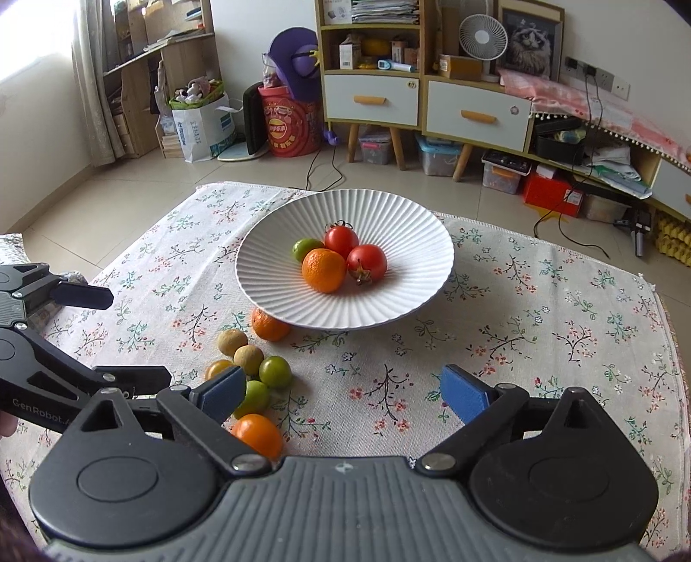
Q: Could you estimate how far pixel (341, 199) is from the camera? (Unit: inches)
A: ~14.6 inches
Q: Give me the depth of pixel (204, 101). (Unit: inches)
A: ~49.4 inches
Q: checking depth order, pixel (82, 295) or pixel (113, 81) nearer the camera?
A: pixel (82, 295)
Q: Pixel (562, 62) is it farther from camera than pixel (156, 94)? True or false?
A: false
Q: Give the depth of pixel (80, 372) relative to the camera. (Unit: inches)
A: ~4.4 inches
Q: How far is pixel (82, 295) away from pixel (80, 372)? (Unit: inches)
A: ~4.5 inches
